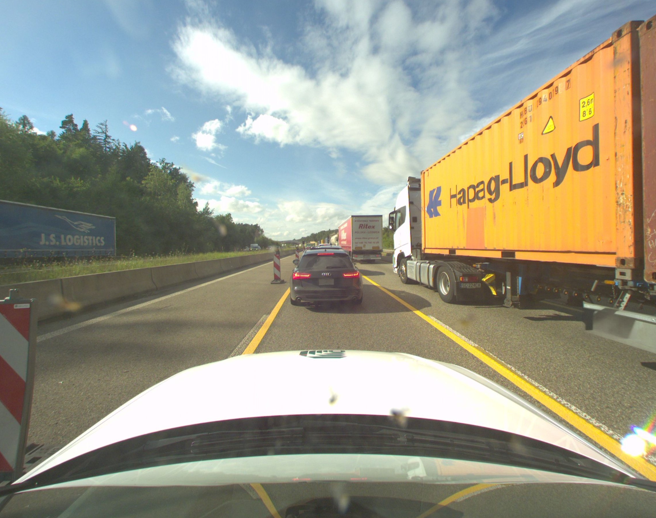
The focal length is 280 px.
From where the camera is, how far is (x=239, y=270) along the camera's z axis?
17.8 m

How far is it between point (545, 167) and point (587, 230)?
1080 mm

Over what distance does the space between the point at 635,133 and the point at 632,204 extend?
719 millimetres

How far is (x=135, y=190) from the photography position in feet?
150

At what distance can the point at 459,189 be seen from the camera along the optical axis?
6.59m

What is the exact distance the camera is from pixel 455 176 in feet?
22.4

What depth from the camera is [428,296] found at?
326 inches

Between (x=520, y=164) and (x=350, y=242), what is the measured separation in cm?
1911

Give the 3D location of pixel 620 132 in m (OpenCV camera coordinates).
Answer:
(3.17, -1.36, 3.10)

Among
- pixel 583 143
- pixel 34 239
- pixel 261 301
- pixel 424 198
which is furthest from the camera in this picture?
pixel 34 239

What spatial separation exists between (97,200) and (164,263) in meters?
34.2

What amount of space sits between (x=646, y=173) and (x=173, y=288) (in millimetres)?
12137

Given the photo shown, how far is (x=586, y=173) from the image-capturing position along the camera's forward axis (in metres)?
3.54

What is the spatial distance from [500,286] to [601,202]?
3611 millimetres

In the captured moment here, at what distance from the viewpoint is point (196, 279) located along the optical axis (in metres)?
13.3

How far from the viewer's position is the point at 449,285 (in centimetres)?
767

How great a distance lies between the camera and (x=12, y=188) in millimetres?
22306

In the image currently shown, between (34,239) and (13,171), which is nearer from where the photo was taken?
(34,239)

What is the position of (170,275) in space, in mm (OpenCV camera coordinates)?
(-6508, 649, 11344)

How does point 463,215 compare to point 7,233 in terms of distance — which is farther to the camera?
point 7,233

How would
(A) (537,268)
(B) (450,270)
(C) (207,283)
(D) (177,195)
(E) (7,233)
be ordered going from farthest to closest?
(D) (177,195), (E) (7,233), (C) (207,283), (B) (450,270), (A) (537,268)

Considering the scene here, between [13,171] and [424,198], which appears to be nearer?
[424,198]

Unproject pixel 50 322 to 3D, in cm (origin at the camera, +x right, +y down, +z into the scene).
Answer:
(-597, 135, 588)
